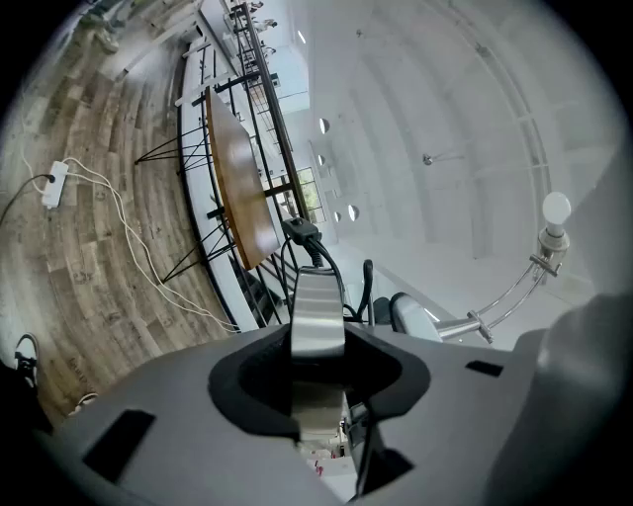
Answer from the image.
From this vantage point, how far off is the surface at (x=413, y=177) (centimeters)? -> I'd say 292.4 centimeters.
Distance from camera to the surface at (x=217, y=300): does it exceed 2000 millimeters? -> no
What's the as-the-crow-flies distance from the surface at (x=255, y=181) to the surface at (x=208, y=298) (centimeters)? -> roughly 100.2 centimeters
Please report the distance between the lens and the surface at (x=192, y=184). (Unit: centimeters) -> That's 101.1 centimeters.
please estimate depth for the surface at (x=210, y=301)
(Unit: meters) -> I'd say 1.056 meters.
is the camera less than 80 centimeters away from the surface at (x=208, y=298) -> no
